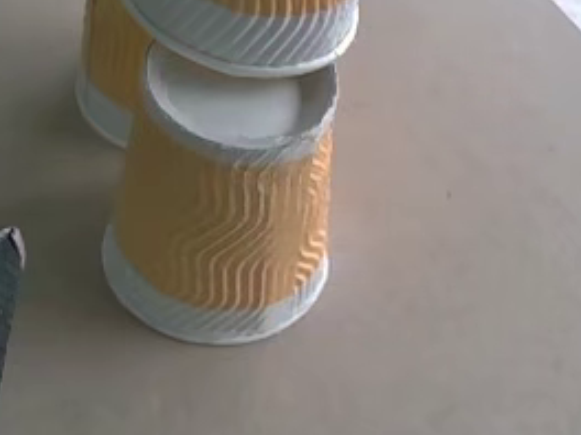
The camera sees the surface at column 450, row 363 at a depth of 11 inches.
In the real scene, the surface at column 267, row 130 and the surface at column 135, row 341 are separated by 3 inches, point to point.
Of the surface at column 562, row 394 and the surface at column 267, row 130, the one farther from the camera is the surface at column 562, row 394.
A straight line from the surface at column 218, row 194 to the surface at column 450, row 363 would be 4 inches long.
In camera coordinates, the surface at column 218, row 194 has a depth of 9 inches.
Between the surface at column 269, row 154 and the surface at column 5, row 304, the lens is nearest to the surface at column 5, row 304.
The estimated distance from the surface at column 5, row 304 to the surface at column 562, row 394 is 9 inches.
